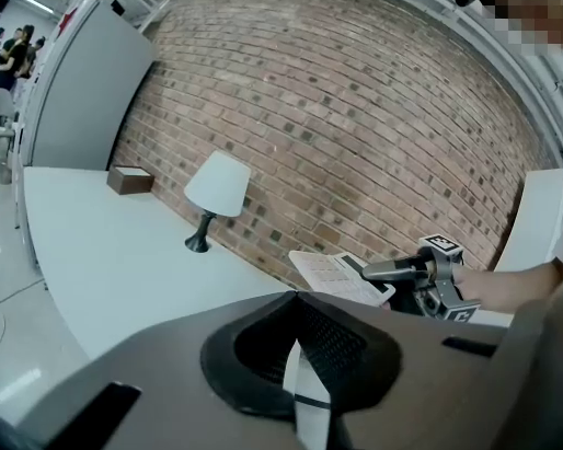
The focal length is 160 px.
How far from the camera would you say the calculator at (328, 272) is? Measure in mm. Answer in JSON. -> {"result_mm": 219}
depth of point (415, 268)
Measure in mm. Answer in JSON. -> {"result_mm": 206}
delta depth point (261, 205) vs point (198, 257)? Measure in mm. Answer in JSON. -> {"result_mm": 94}
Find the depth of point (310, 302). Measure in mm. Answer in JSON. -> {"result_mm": 96}
